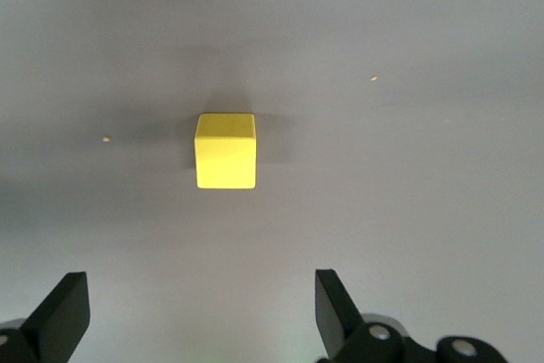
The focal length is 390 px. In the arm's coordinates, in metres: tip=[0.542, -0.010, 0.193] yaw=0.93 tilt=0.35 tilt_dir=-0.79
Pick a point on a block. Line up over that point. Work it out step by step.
Block: pixel (226, 153)
Where the gripper would land: (225, 101)
Offset right in the picture: about 0.003 m
Offset up in the picture: about -0.025 m
Picture right, in the arm's axes = (cos(yaw), sin(yaw)) = (cos(0.93), sin(0.93)) = (0.598, 0.802)
Picture up, in the arm's axes = (-sin(yaw), cos(yaw)) = (-0.802, 0.598)
Move = offset right * picture right + offset up * picture up = 0.003 * (0.598, 0.802) + (-0.025) * (-0.802, 0.598) = (0.022, -0.013) m
Target = tip + move = (0.542, -0.010) + (0.022, -0.013) = (0.564, -0.023) m
Distance to move = sqrt(0.022^2 + (-0.013)^2) = 0.026 m
Already lined up (within 0.02 m)? 0.026 >= 0.02, so no
